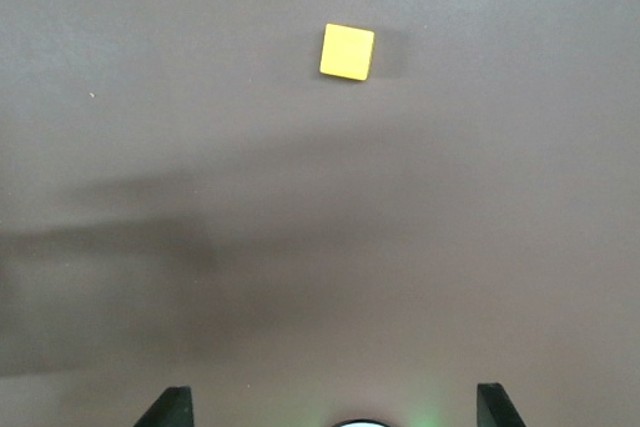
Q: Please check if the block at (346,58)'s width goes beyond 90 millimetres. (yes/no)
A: No
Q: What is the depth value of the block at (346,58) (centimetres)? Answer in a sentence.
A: The camera sees the block at (346,58) at a depth of 50.5 centimetres.
